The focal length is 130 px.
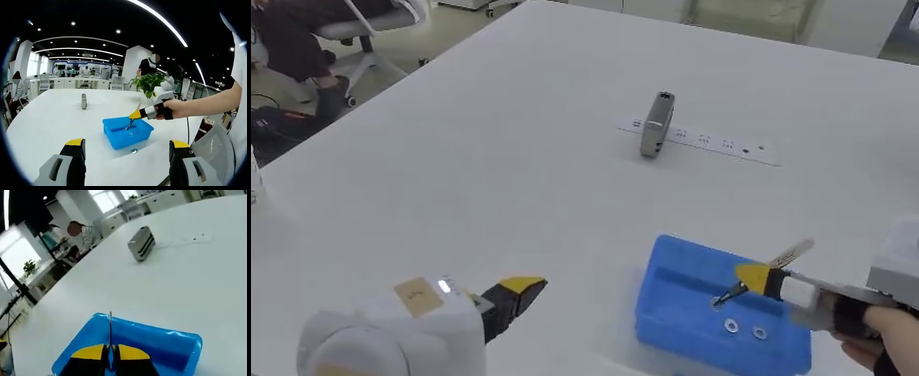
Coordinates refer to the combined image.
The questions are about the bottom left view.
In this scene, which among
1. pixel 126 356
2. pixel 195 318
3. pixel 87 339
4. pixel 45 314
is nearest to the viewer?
pixel 126 356

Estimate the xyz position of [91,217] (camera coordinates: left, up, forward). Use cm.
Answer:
(92.5, 197.6, 364.2)

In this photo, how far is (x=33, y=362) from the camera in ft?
0.815

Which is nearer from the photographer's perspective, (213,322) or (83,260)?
(213,322)

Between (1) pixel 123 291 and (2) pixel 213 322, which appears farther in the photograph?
(1) pixel 123 291

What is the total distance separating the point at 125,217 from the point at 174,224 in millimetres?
2704

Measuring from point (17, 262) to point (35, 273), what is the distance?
1.731m

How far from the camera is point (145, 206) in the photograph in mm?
2502

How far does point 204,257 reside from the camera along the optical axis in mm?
259

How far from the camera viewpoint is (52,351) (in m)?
0.256

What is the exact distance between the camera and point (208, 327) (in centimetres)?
15.0

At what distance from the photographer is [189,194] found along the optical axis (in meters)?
2.097

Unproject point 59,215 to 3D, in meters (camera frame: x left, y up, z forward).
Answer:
(2.190, 2.382, 3.870)

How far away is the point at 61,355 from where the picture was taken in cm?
16.4

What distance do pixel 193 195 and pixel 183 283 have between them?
3.310m

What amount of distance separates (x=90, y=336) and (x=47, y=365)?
15.5cm

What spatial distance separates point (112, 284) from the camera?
14.71 inches
